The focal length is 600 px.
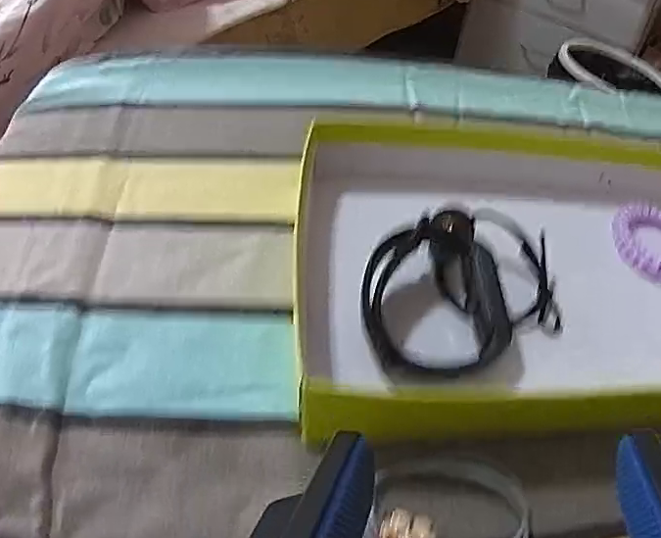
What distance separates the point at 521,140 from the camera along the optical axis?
288 mm

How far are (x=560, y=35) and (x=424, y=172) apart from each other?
1064mm

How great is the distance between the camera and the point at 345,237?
0.270 metres

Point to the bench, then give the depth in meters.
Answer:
(135, 349), 0.221 meters

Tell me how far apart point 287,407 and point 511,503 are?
84 mm

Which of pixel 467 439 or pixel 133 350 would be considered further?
pixel 133 350

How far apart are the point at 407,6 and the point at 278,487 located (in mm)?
1067

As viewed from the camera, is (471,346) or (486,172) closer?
(471,346)

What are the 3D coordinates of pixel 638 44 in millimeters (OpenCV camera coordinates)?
(617, -484, 1076)

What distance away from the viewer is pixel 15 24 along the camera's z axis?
483mm

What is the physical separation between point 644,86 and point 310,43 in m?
0.679

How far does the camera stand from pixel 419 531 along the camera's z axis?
165 millimetres

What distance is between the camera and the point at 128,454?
19.0 cm

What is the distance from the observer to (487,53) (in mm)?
1285

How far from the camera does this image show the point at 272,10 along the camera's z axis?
807mm

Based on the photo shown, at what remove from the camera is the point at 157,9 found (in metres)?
0.701

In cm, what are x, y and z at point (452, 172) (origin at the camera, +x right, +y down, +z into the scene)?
(6.1, -4.9, 29.8)

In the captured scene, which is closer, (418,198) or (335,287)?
(335,287)
